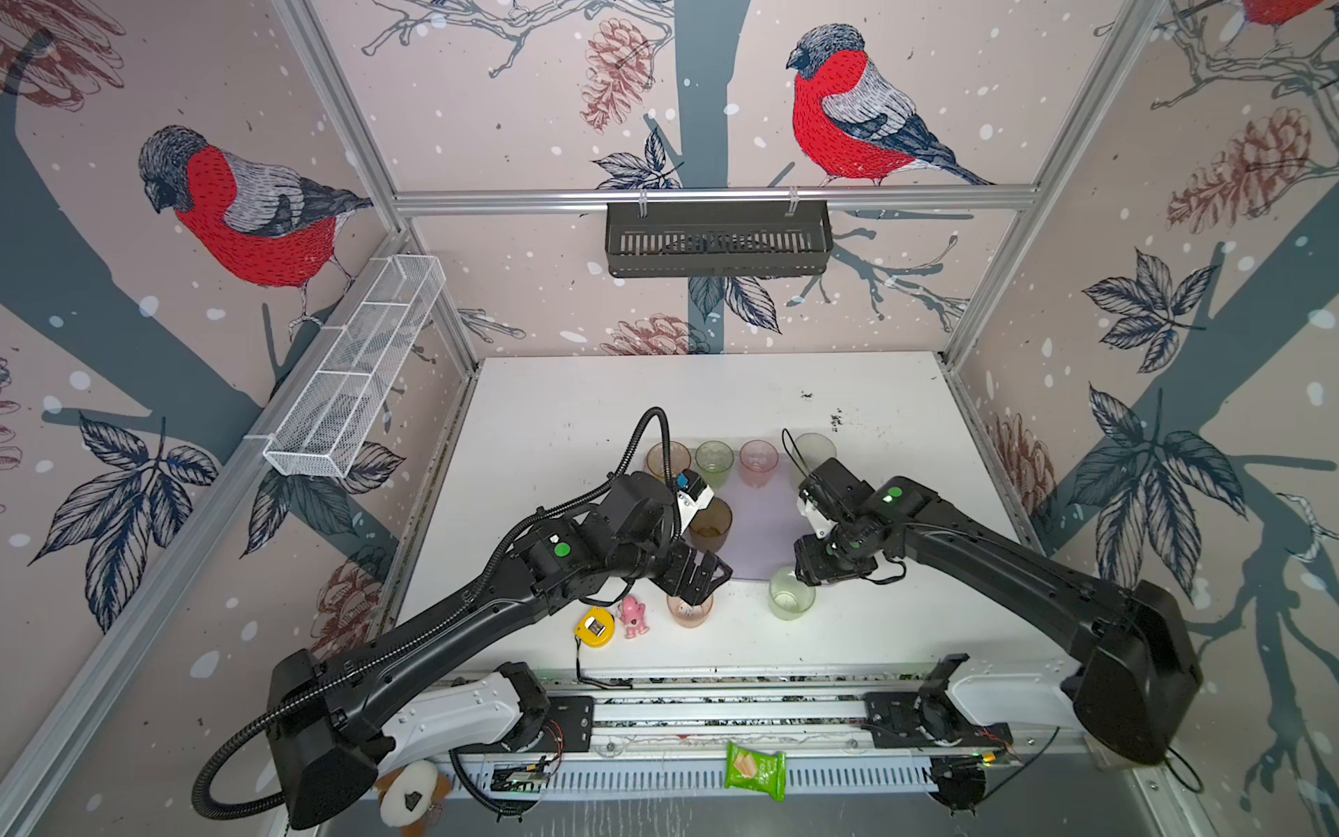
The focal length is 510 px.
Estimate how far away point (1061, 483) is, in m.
0.908
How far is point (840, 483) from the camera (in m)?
0.647
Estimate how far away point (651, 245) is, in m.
0.945
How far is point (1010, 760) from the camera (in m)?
0.698
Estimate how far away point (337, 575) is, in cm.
81.7
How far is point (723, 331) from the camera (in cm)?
122.2
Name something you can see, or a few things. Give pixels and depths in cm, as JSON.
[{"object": "pink clear glass", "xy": [759, 461], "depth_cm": 103.4}, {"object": "green snack packet", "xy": [746, 770], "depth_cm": 69.2}, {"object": "aluminium rail frame", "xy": [659, 732], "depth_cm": 73.6}]
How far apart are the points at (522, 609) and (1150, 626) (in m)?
0.558
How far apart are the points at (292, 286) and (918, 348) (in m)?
1.253
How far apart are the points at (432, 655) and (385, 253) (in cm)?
76.0
